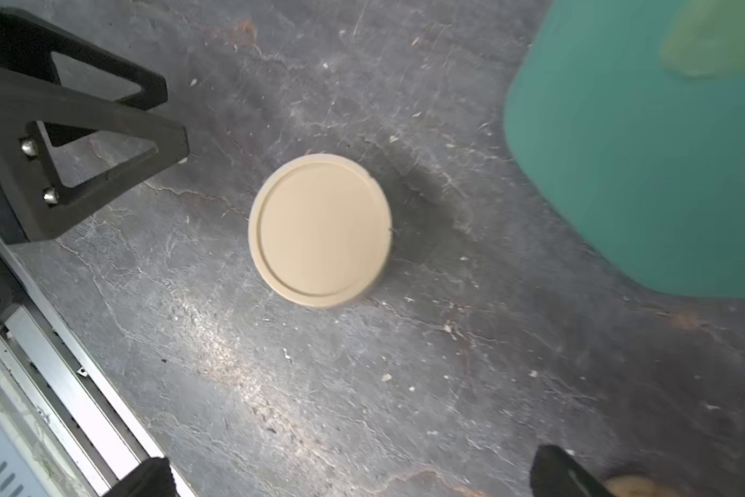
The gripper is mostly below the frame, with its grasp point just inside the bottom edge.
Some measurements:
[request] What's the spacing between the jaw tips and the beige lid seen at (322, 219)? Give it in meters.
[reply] 0.132 m
